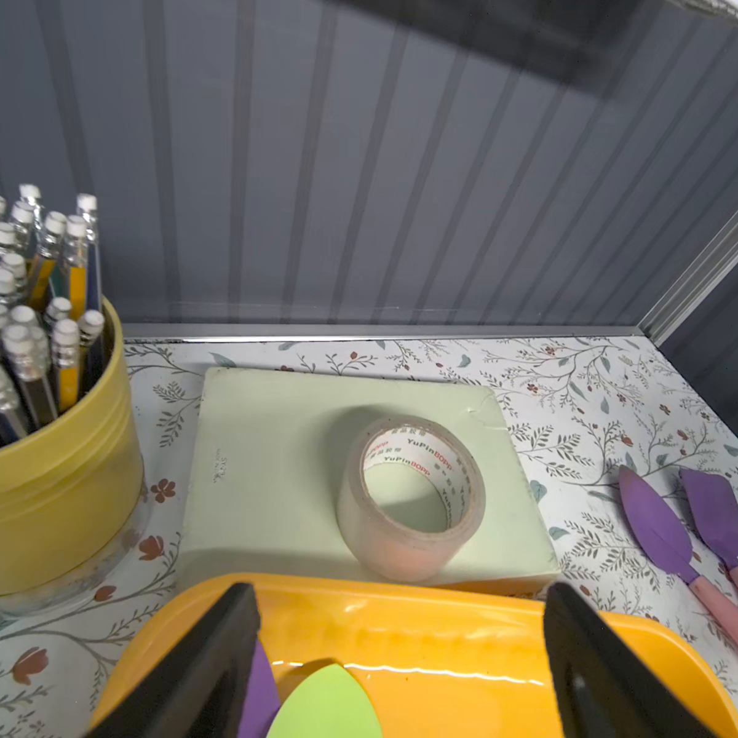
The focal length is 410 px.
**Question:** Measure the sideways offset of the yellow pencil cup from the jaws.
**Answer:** Left: 16.0 centimetres

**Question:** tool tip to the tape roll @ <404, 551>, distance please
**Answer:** 16.6 centimetres

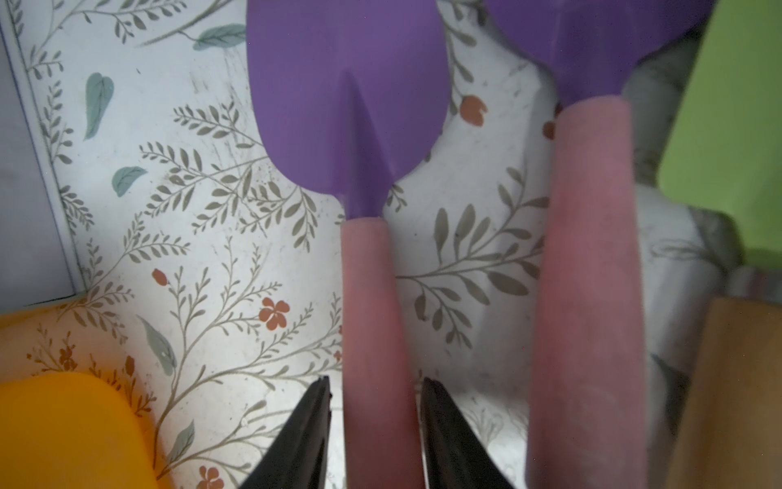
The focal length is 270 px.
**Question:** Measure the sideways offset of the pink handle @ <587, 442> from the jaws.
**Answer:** Right: 4.9 centimetres

